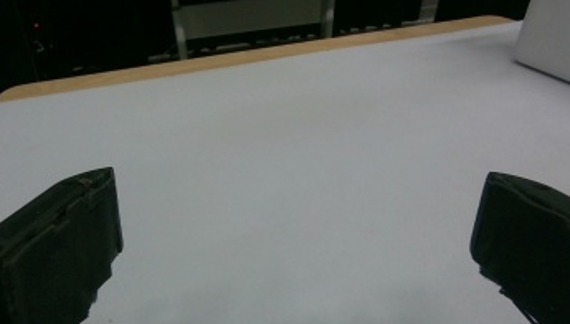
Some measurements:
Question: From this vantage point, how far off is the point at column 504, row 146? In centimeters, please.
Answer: 29.7 cm

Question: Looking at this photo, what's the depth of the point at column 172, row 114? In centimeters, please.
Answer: 33.3 cm

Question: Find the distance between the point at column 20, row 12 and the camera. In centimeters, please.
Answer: 107.7 cm

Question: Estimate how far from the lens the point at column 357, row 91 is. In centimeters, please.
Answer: 37.6 cm

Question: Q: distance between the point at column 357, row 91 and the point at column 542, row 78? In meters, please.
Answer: 0.207 m

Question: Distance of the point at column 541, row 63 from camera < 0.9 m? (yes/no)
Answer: yes

